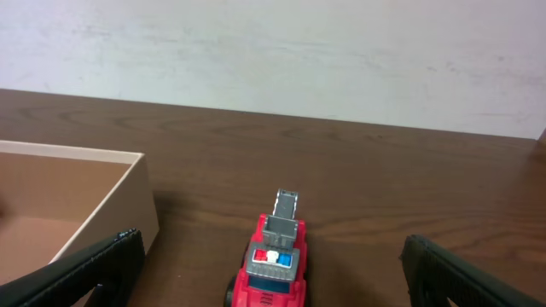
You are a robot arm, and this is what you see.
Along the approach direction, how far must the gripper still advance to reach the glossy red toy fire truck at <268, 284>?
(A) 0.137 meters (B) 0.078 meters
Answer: (B) 0.078 meters
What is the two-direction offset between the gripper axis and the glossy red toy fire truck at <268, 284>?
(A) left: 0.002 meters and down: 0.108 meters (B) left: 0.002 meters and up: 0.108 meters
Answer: (A) left: 0.002 meters and down: 0.108 meters
